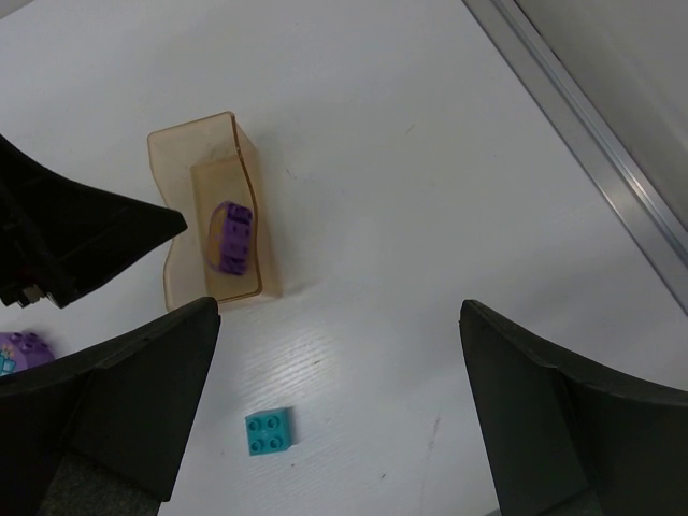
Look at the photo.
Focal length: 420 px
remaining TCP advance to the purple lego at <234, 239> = 16 cm
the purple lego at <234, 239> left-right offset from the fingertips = left 10 cm
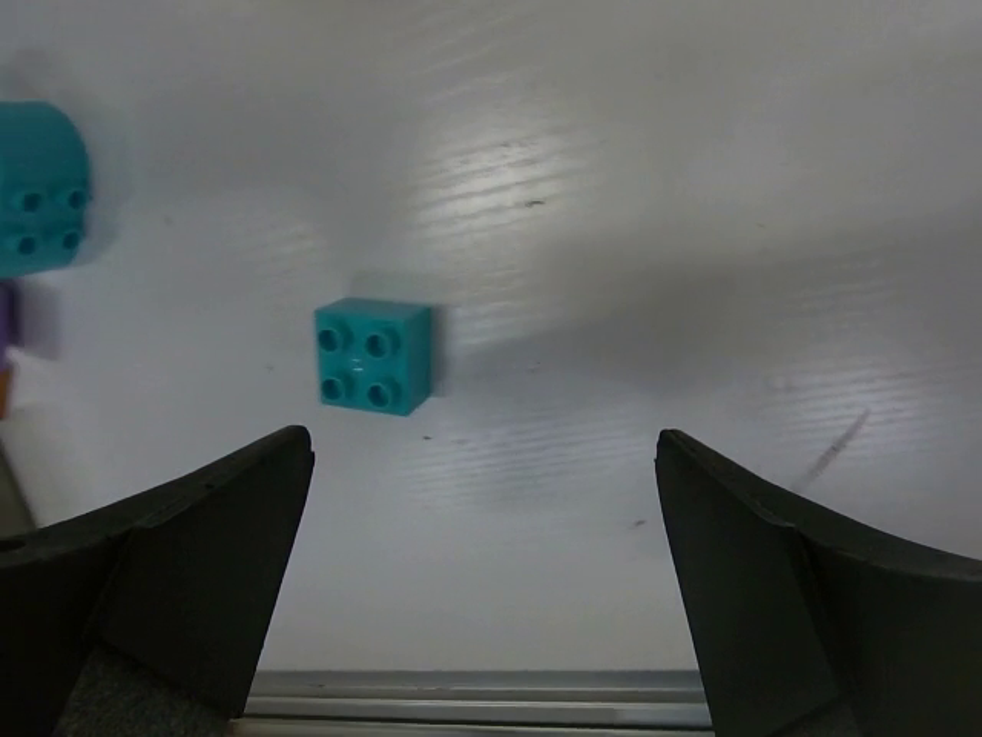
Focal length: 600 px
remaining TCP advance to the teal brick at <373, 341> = 4 cm
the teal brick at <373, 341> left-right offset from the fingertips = left 3 cm
